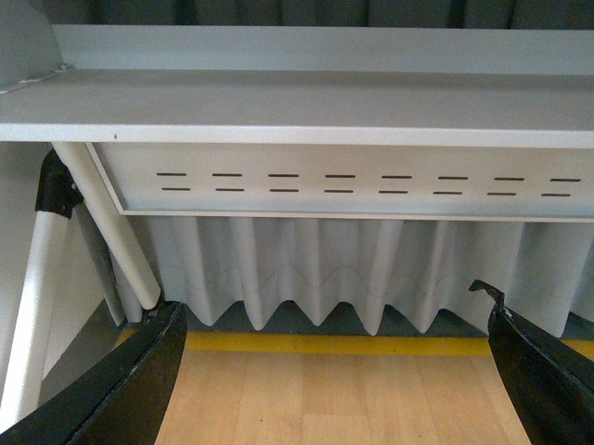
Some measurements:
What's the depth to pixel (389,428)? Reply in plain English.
Relative to the camera, pixel (389,428) sits at a depth of 64.9 cm.
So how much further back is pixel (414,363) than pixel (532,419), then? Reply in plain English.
The camera's distance to pixel (414,363) is greater than its distance to pixel (532,419) by 68.1 cm.
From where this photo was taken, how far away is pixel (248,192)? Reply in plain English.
From the look of it, pixel (248,192) is 56.7 cm from the camera.
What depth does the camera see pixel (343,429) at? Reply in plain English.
The estimated depth of pixel (343,429) from the camera is 65.0 cm.
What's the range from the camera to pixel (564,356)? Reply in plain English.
The photo places pixel (564,356) at a depth of 7.5 cm.
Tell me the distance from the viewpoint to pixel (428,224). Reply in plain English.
Pixel (428,224) lies at roughly 72.3 cm from the camera.
